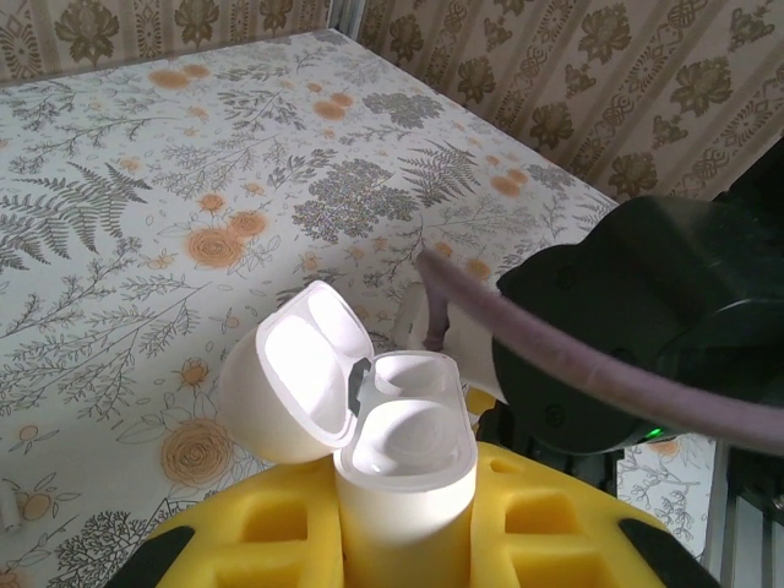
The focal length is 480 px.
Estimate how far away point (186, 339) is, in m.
0.327
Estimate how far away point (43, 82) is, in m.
0.461
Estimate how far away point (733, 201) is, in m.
0.149
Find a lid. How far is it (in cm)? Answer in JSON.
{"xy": [303, 385], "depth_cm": 7.0}
